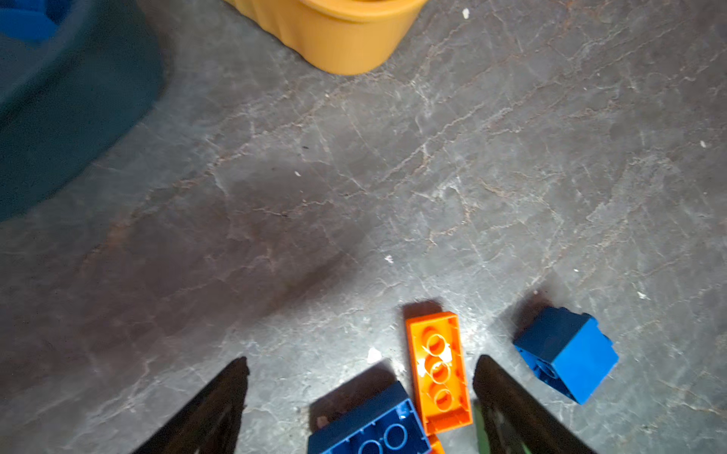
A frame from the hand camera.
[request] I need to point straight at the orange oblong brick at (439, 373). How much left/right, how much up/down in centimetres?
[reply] 5.2 centimeters to the right and 6.7 centimeters down.
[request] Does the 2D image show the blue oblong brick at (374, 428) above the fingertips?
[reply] Nope.
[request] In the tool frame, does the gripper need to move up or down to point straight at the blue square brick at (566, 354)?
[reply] Down.
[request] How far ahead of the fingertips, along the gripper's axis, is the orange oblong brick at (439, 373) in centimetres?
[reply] 4.6 centimeters.
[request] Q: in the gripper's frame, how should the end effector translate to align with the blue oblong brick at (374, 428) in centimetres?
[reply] 0.9 centimeters to the right and 7.9 centimeters down.
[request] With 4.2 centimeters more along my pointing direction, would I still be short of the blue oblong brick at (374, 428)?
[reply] Nope.
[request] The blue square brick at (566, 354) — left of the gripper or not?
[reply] Nope.
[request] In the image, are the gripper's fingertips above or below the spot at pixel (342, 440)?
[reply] Above.
